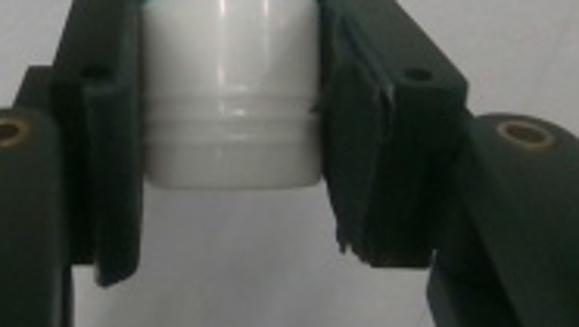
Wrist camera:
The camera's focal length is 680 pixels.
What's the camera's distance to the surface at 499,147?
7 cm
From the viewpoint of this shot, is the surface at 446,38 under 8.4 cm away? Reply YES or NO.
NO
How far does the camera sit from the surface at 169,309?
14 cm
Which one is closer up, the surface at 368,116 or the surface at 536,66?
the surface at 368,116
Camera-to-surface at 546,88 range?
16 cm
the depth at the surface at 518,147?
7 cm
